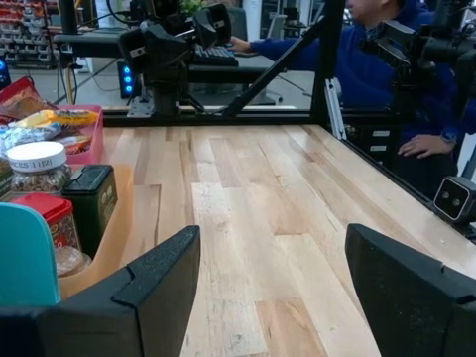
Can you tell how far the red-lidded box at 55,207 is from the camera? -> about 25.2 cm
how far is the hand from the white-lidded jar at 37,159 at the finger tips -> about 25.3 cm
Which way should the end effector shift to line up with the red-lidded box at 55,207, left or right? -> left
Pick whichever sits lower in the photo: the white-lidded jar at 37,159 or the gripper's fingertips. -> the gripper's fingertips
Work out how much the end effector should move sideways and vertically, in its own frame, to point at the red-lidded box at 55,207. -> left: 16.1 cm, down: 5.0 cm
